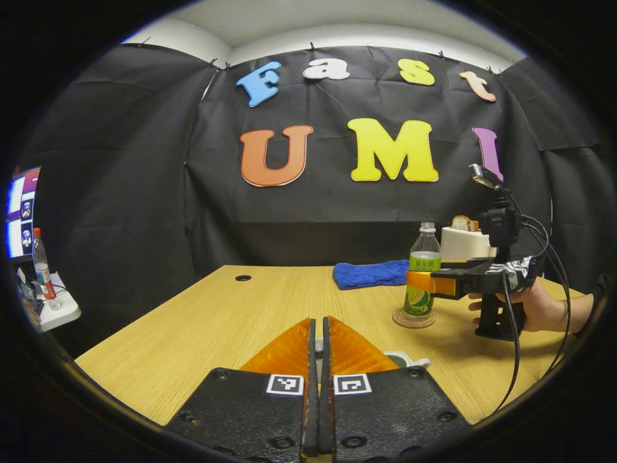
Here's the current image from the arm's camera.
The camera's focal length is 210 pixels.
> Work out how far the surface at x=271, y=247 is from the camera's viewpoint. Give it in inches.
It's about 30.3 inches away.
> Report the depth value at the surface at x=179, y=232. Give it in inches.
Its depth is about 30.2 inches.
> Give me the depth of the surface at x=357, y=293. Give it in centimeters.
Somewhere near 48.7 centimeters.
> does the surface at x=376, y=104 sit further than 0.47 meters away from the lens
Yes
